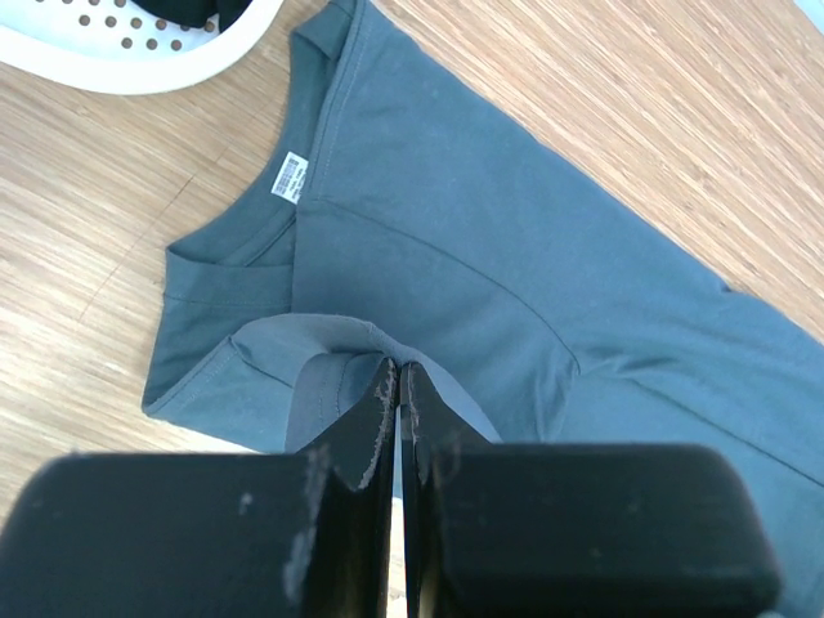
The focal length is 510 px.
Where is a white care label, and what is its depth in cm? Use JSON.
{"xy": [290, 179], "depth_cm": 29.6}
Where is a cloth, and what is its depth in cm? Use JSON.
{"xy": [404, 211], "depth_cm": 31.5}
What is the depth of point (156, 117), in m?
0.279
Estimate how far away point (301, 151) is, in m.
0.295
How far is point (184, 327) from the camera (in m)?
0.288
